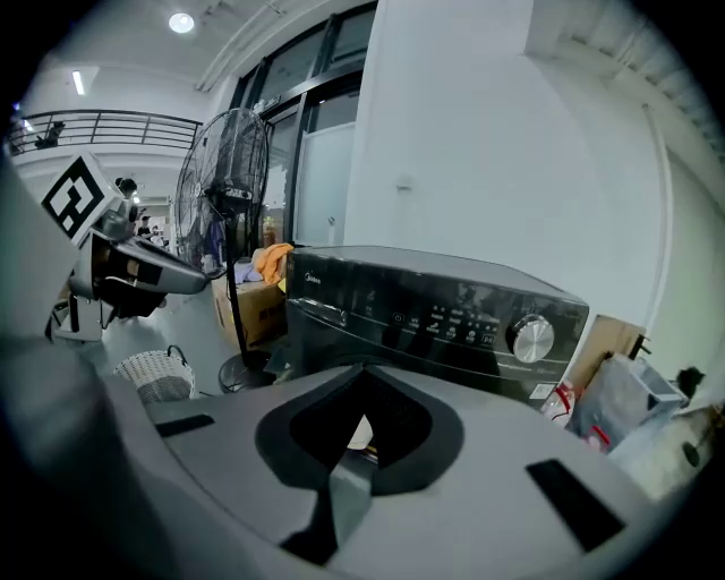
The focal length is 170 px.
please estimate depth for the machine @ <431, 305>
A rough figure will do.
Close to 24 centimeters.
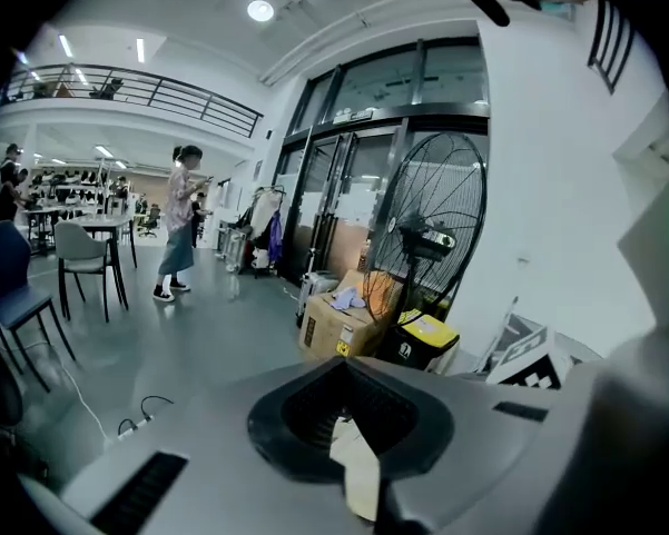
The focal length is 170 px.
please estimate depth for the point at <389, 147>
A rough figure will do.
Close to 177 centimeters.
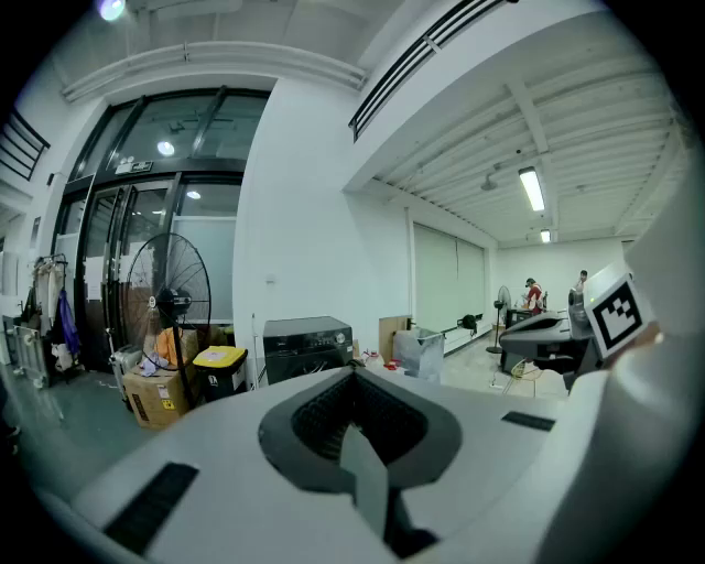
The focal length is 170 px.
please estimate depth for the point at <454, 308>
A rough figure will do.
Close to 336 centimeters.
